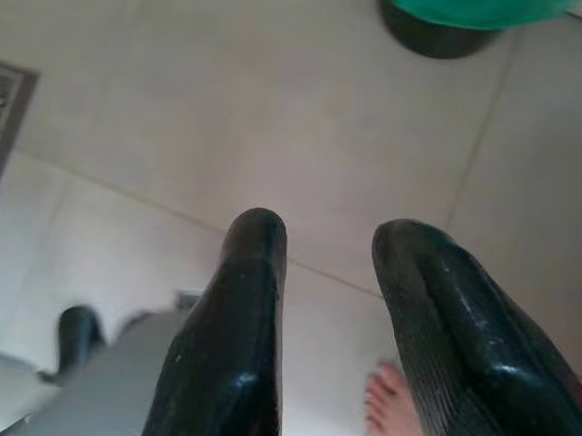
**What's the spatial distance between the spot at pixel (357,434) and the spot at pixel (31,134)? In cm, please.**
68.5

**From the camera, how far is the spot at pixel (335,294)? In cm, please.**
64.1

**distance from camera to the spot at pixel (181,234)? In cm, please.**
64.7

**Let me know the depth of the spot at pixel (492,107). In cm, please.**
68.6

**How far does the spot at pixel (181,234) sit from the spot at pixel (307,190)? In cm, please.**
20.4

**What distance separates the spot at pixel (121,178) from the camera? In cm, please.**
65.6

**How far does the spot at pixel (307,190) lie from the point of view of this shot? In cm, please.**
64.9

